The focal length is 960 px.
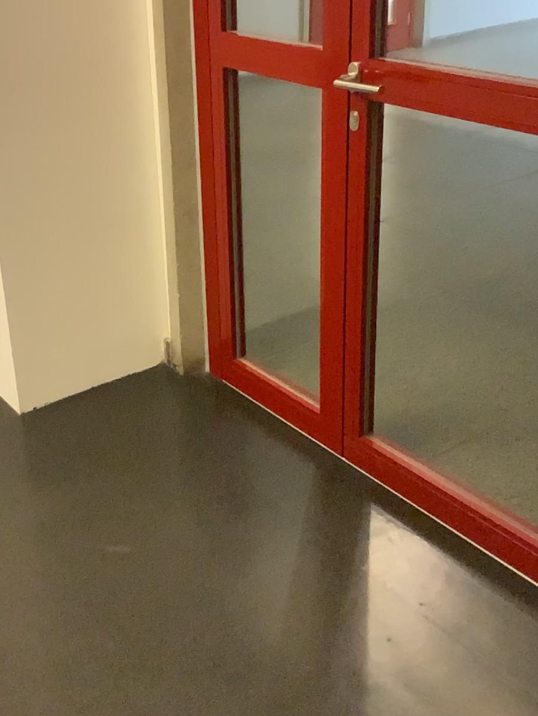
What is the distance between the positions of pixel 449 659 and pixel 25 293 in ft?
4.90

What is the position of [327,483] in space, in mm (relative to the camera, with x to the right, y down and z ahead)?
(153, 326, 2578)

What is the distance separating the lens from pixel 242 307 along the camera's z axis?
341 cm

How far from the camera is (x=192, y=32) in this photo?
8.24ft

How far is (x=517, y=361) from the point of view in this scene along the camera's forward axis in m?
3.17

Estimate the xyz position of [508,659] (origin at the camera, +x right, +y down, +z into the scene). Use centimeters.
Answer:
(48, 60, 203)

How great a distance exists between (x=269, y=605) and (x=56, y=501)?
665 mm

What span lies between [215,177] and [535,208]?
2.16 metres

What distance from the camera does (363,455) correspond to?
255 cm

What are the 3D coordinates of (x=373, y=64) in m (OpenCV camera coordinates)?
(0.24, -0.66, 2.14)

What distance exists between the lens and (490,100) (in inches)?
75.2

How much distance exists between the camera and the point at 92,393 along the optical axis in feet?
9.85

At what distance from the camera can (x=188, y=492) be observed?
2541 mm

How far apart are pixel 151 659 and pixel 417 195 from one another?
10.0 feet

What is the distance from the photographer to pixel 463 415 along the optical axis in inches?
113

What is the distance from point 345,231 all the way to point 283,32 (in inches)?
37.8

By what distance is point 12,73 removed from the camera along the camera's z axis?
246cm

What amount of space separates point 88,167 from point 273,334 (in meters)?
0.96
